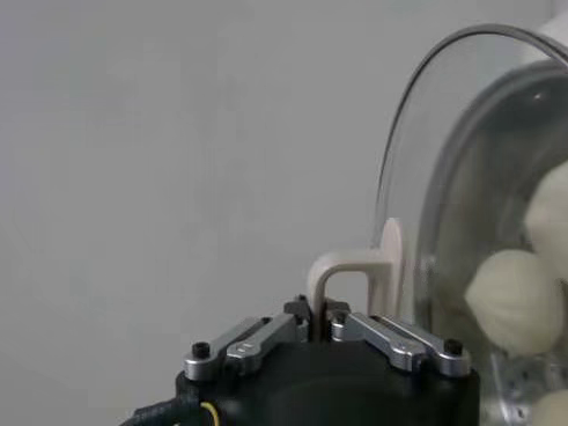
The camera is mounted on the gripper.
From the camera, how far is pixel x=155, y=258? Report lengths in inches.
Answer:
Around 20.8 inches.
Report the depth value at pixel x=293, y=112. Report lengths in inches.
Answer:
Around 20.0 inches.
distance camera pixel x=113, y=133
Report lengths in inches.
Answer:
Around 20.3 inches.
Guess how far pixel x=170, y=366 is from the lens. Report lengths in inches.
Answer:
Around 21.3 inches.
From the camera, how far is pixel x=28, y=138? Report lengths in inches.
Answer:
Around 20.4 inches.
